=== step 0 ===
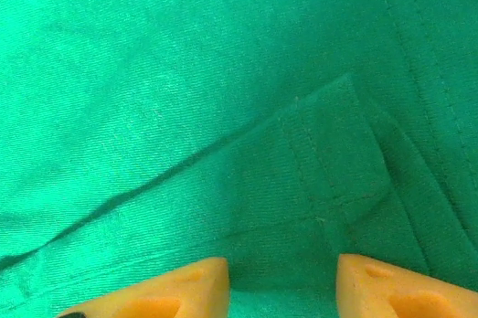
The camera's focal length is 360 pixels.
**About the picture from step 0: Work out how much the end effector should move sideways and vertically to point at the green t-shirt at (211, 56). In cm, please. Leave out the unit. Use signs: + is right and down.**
[-2.0, -4.9]

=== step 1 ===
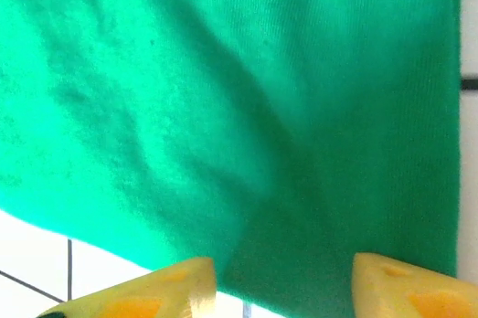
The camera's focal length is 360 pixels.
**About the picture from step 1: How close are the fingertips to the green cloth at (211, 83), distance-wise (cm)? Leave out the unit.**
5.8

